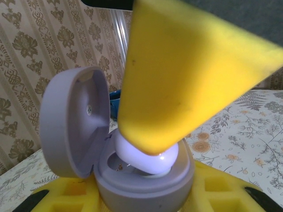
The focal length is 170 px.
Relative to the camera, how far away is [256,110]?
0.478m

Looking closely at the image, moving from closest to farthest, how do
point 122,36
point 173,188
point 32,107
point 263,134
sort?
point 173,188 < point 263,134 < point 32,107 < point 122,36

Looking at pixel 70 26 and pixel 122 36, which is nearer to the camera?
pixel 70 26

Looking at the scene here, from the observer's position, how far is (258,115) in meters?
0.455

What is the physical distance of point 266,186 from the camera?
0.278m

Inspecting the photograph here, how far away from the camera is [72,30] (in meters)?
0.619

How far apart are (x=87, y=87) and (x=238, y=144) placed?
390 mm

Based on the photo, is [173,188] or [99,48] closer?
[173,188]

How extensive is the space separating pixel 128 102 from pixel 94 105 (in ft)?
0.160

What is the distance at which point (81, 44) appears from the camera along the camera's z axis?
65.5 cm

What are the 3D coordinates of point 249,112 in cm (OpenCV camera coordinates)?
(29.6, 1.8, 47.7)

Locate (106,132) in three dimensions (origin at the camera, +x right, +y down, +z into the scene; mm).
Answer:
(-19, 14, 90)

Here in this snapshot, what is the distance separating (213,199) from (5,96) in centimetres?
57.0

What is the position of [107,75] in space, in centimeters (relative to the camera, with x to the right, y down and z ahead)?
(-16.2, -13.8, 77.8)

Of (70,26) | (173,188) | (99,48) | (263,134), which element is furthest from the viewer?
(99,48)

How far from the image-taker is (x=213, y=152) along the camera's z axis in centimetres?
36.8

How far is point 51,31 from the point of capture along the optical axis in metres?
0.553

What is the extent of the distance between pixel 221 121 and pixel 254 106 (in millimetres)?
125

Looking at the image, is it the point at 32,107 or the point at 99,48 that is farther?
the point at 99,48

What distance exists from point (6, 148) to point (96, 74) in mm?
539

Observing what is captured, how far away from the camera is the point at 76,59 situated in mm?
638

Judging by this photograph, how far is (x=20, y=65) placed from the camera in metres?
0.486

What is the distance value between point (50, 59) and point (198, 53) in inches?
24.69
